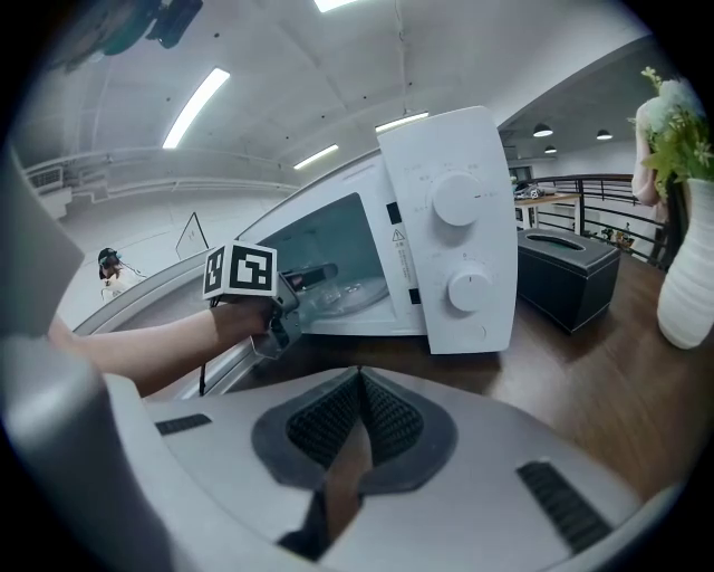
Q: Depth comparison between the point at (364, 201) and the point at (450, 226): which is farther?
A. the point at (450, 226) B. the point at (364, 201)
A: B
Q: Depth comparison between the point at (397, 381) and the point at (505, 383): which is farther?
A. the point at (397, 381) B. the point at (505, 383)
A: B
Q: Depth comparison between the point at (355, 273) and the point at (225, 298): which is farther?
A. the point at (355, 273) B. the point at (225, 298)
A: A
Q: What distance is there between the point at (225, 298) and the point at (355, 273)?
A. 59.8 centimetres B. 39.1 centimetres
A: B
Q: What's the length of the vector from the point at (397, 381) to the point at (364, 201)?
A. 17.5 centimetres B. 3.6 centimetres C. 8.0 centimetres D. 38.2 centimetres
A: A
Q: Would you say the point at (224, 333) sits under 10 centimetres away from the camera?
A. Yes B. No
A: B
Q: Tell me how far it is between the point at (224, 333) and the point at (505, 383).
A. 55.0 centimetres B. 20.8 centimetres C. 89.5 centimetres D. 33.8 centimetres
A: D
